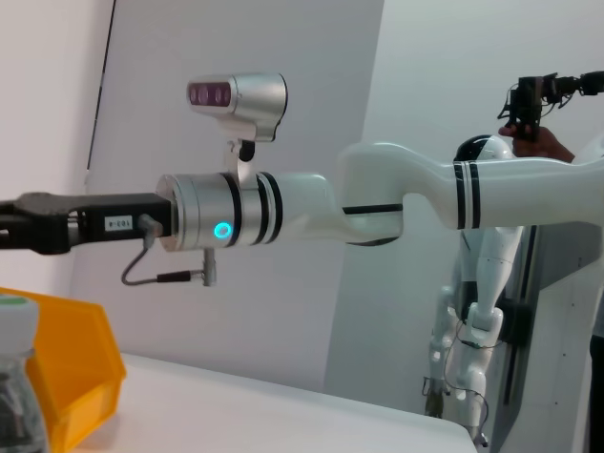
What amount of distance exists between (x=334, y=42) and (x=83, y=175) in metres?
0.43

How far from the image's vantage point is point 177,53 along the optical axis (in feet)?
2.93

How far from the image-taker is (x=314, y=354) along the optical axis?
866 millimetres

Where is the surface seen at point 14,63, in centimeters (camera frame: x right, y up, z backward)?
(-34.1, 19.4, -69.5)

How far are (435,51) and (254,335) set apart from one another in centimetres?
218.3

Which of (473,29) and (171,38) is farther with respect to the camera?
(473,29)

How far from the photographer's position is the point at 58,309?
0.55 metres

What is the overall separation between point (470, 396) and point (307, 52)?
1.31 metres

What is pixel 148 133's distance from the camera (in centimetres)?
89.4

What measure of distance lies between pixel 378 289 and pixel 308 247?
6.161ft

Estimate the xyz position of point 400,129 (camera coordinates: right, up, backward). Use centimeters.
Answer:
(45.6, 45.3, -271.0)

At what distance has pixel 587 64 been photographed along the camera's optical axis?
8.688 feet

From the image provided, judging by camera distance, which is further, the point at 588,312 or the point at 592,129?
the point at 592,129

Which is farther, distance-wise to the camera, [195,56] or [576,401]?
[576,401]

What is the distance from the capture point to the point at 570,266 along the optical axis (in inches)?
78.77

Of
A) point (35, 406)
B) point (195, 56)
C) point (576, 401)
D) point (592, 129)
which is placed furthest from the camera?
point (592, 129)

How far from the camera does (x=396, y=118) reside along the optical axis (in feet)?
8.90

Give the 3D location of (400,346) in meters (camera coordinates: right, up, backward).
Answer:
(0.451, -0.553, -2.677)

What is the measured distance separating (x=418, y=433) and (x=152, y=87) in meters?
0.62

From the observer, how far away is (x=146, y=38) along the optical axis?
2.946 ft

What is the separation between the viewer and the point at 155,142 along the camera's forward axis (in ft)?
2.93

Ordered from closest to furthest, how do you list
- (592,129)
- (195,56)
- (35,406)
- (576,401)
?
(35,406) → (195,56) → (576,401) → (592,129)

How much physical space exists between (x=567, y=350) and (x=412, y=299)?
2.629 ft
